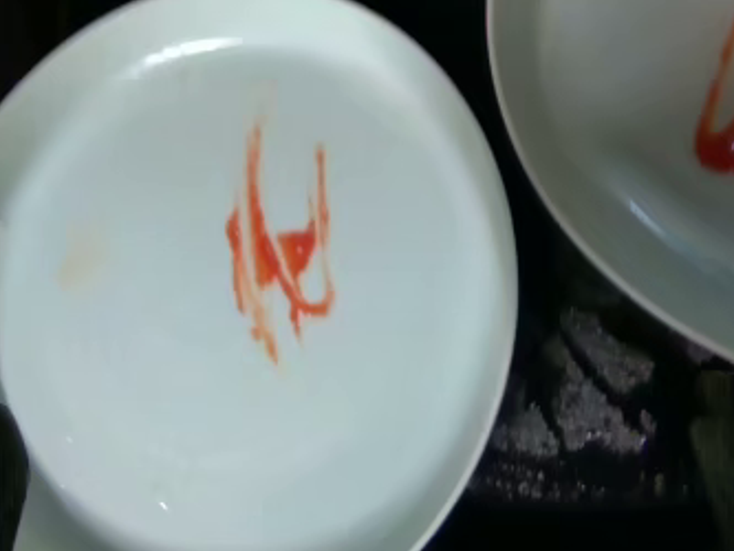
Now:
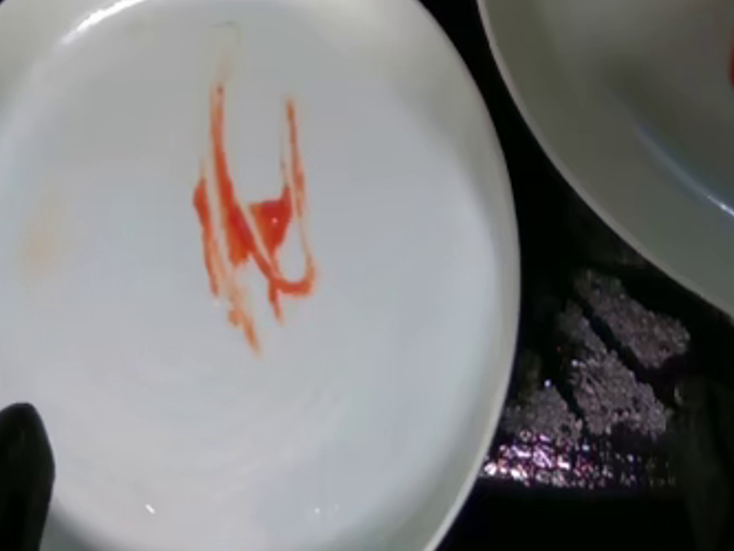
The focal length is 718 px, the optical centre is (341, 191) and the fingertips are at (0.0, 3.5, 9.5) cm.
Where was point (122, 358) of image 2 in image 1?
[146, 365]
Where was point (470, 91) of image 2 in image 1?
[483, 148]
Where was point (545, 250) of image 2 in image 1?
[536, 289]
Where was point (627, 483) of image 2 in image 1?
[598, 494]
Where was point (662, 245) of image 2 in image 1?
[639, 280]
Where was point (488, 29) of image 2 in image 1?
[500, 98]
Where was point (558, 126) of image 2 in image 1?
[553, 178]
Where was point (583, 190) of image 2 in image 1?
[571, 230]
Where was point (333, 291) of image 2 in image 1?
[348, 314]
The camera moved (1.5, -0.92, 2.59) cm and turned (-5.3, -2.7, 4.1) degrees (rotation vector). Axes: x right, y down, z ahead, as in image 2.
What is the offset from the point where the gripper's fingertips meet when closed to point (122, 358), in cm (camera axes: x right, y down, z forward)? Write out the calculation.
Same point in image 1: (146, 365)
Lens distortion: small
Without the rotation = (146, 365) rotated by (5.3, 2.7, -4.1) degrees = (195, 306)
Shift in x = 195 - 122 = 73 px
Pixels from centre = 195 - 341 = -146 px
Depth = (focal length · move right - pixels from centre · move ahead) / shift = (718 · 1.5 - (-146) · 2.59) / 73 = (1077 - (-378.14)) / 73 = 1455.14 / 73 = 19.9 cm
Right of the camera = (x - centre x) · depth / focal length = (122 - 341) · 19.9 / 718 = -6.1 cm
Down from the camera = (y - centre y) · depth / focal length = (358 - 191) · 19.9 / 718 = 4.6 cm
From the fingertips = (right, down, depth) - fingertips = (-6.1, 4.6, 19.9) - (0.0, 3.5, 9.5) = (-6.1, 1.1, 10.4) cm
Between the fingers? no
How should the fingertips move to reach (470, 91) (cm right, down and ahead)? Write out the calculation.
Same point in image 1: (483, 148)
Lens distortion: small
Without the rotation = (483, 148) rotated by (5.3, 2.7, -4.1) degrees = (514, 68)
Shift in x = 514 - 470 = 44 px
Pixels from centre = 514 - 341 = 173 px
Depth = (focal length · move right - pixels from centre · move ahead) / shift = (718 · 1.5 - 173 · 2.59) / 44 = (1077 - 448.07) / 44 = 628.93 / 44 = 14.3 cm
Right of the camera = (x - centre x) · depth / focal length = (470 - 341) · 14.3 / 718 = 2.6 cm
Down from the camera = (y - centre y) · depth / focal length = (91 - 191) · 14.3 / 718 = -2.0 cm
From the fingertips = (right, down, depth) - fingertips = (2.6, -2.0, 14.3) - (0.0, 3.5, 9.5) = (2.6, -5.5, 4.8) cm
Between the fingers? no
